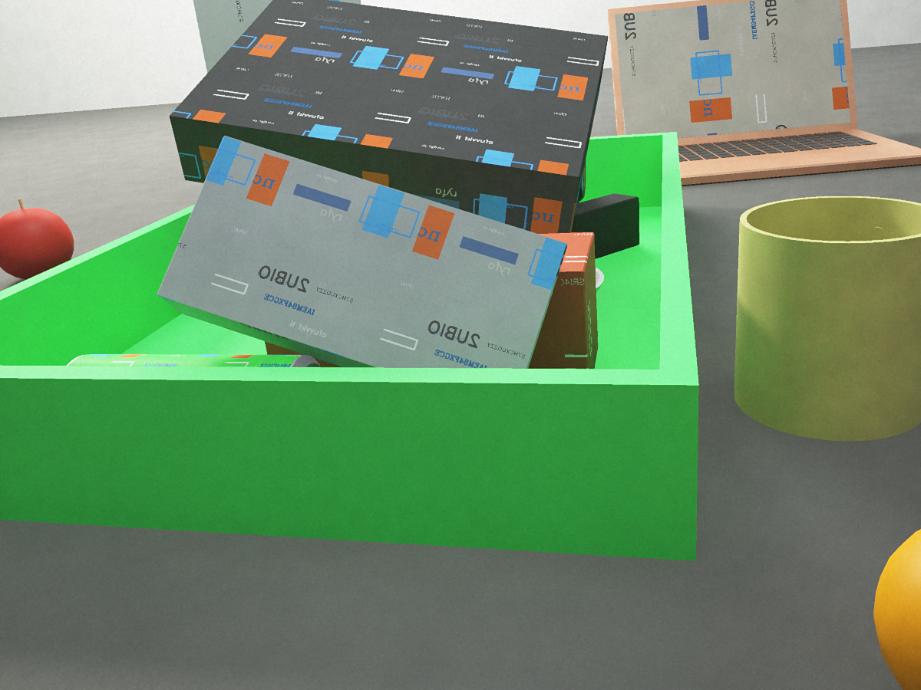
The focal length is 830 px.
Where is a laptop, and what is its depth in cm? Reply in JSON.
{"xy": [745, 88], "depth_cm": 112.6}
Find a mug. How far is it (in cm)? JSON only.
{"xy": [830, 317], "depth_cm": 37.3}
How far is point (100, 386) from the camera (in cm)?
35.3
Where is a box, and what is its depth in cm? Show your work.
Pixel: (409, 105)
Edges: (202, 78), (589, 137)
Apparent size = √((589 − 202)² + (137 − 78)²) = 391 px
Real size ≈ 29.4 cm
Depth = focal length × real size ÷ apparent size = 830 × 29.4 ÷ 391 = 62.4 cm
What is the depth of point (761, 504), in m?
0.35
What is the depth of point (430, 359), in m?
0.38
